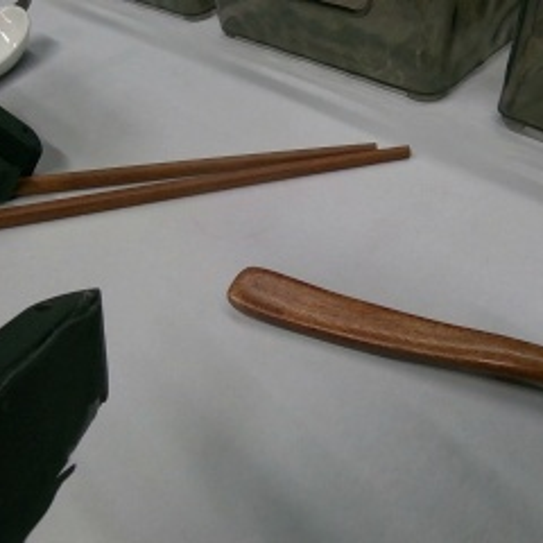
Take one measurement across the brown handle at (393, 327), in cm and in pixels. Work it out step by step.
True size ≈ 1.2 cm
Endpoints: (386, 354), (398, 313)
Apparent size = √((398 - 386)² + (354 - 313)²) = 43 px
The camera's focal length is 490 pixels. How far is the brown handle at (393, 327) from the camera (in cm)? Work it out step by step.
Distance = focal length × true size / apparent size = 490 × 1.2 / 43 = 13.7 cm
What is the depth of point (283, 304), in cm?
14.9
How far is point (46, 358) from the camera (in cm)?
6.4
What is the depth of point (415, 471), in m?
0.118
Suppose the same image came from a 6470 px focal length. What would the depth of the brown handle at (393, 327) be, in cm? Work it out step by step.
Distance = focal length × true size / apparent size = 6470 × 1.2 / 43 = 180.6 cm
